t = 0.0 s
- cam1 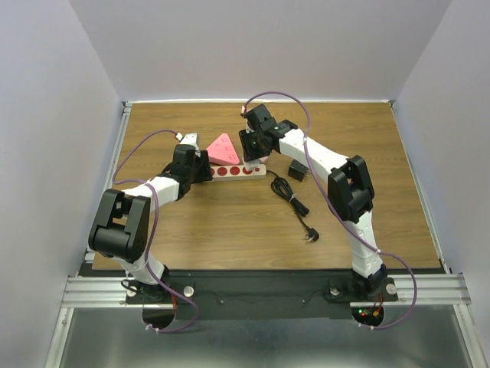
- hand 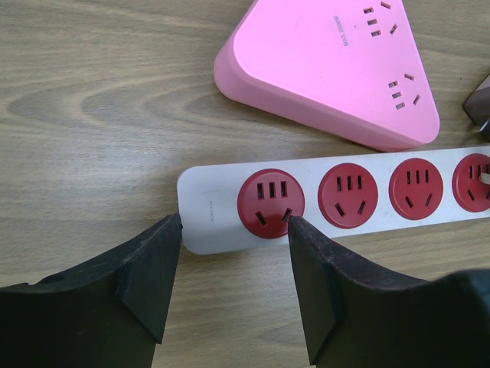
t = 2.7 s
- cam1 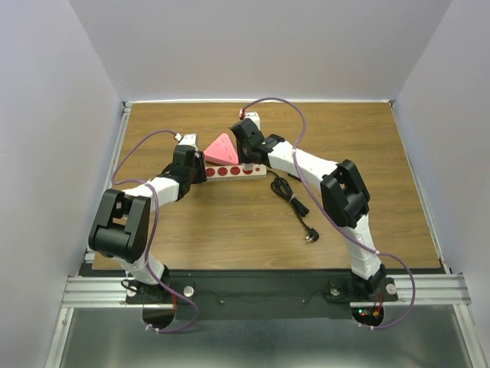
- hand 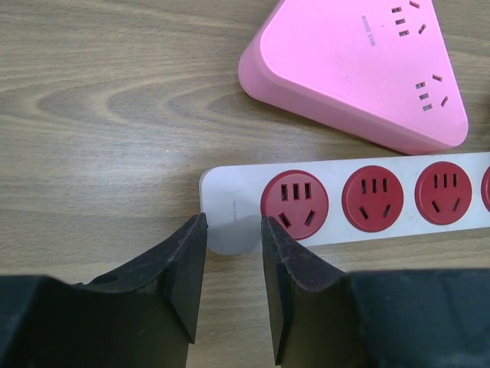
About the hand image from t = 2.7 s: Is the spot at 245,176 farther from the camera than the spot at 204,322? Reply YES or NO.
NO
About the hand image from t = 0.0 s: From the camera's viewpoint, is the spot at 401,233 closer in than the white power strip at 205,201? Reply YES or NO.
NO
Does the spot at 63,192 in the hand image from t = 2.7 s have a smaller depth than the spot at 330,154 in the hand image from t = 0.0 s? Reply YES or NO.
YES
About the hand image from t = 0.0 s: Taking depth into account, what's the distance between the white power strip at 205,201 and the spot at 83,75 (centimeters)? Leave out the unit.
9.8
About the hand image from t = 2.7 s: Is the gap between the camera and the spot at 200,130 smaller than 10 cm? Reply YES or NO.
NO
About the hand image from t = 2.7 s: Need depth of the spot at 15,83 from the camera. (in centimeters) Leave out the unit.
15.8
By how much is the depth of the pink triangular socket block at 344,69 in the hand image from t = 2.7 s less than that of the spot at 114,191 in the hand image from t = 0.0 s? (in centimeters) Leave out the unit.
2.4
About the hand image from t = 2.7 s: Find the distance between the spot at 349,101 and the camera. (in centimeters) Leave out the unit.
14.5
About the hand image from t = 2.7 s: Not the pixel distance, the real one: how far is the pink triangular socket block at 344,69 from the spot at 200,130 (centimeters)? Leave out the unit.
8.4
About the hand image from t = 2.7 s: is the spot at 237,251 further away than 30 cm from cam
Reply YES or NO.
NO
